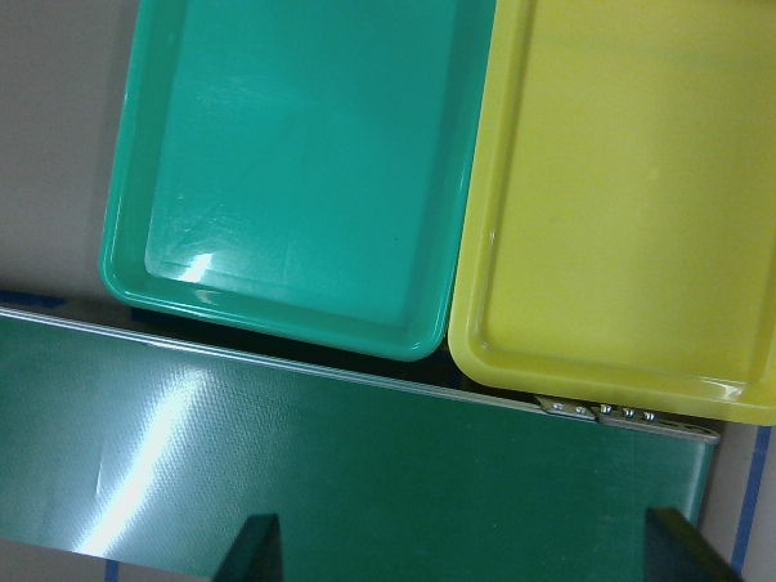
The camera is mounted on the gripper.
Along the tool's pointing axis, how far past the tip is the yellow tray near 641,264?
28.7 cm.
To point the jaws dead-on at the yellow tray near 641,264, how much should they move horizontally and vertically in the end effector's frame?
Right 15.3 cm; up 5.9 cm.
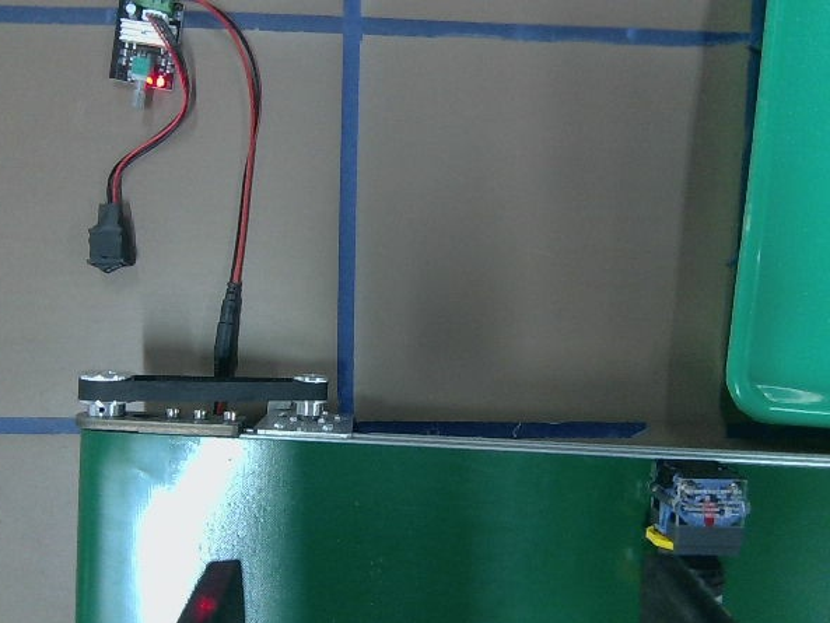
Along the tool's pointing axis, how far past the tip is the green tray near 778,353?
24.4 cm.
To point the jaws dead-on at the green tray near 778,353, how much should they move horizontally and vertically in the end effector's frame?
Right 22.7 cm; up 2.1 cm.
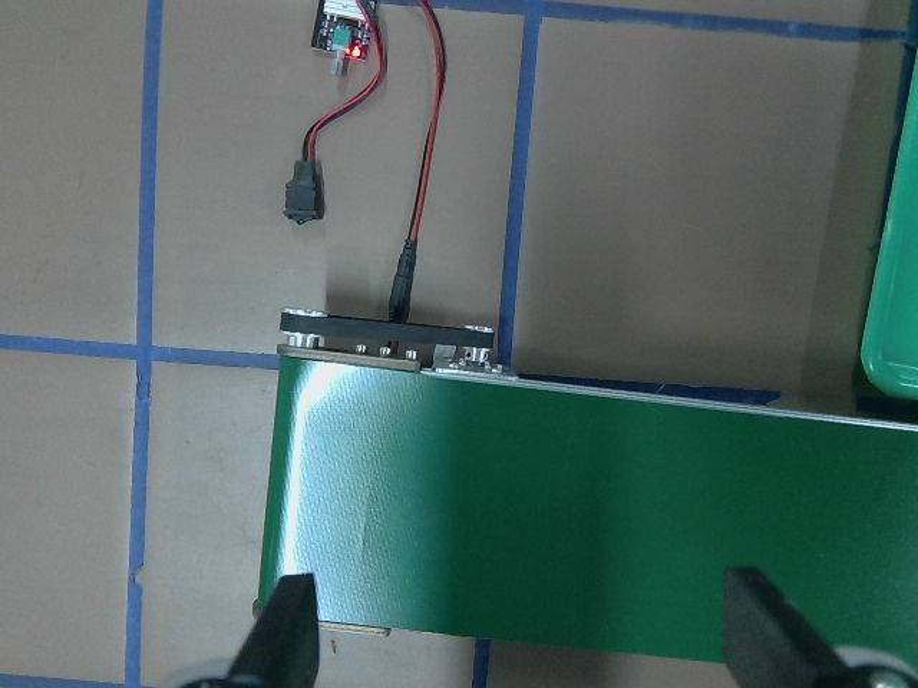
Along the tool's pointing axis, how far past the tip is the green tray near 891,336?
28.0 cm.
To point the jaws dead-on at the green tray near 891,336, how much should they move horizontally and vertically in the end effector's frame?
Right 26.5 cm; up 3.3 cm.
